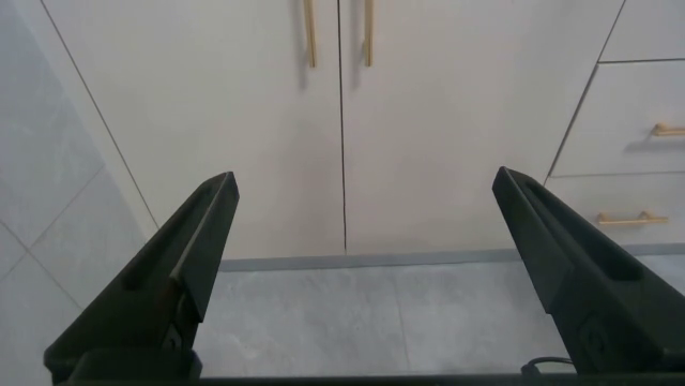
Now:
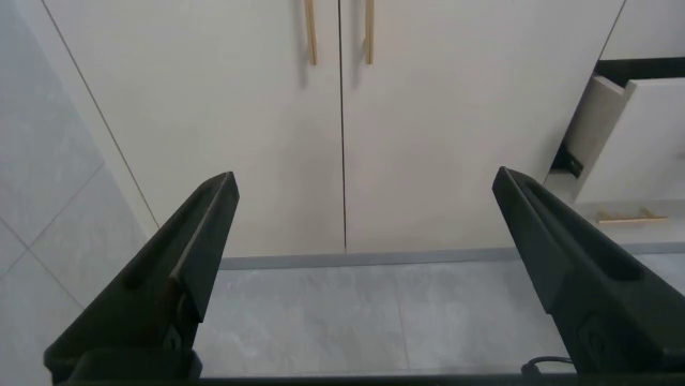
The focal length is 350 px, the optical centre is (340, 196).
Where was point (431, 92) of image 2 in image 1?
[431, 94]
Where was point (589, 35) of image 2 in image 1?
[588, 37]
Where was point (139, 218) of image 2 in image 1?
[139, 220]
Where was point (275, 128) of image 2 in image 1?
[275, 130]
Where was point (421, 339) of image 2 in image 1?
[421, 341]
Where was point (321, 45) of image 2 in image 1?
[321, 47]
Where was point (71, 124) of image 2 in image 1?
[71, 127]
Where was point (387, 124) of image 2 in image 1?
[387, 126]
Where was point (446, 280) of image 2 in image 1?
[446, 281]
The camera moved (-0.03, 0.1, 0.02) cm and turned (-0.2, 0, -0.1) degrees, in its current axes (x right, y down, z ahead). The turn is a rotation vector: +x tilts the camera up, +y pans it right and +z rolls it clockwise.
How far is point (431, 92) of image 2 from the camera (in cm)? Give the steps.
In image 1: (431, 94)
Lens distortion: small
Corrected for the turn = (431, 94) rotated by (0.2, 0, 0.1) degrees = (431, 93)
Disparity in y = 93 − 92 = 1 px, too small to triangulate
Depth by eye ≈ 56.9 cm
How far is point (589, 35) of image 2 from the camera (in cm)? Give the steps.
In image 1: (588, 37)
Lens distortion: small
Corrected for the turn = (588, 37) rotated by (0.2, 0, 0.1) degrees = (589, 36)
Disparity in y = 36 − 35 = 1 px, too small to triangulate
Depth by eye ≈ 51.3 cm
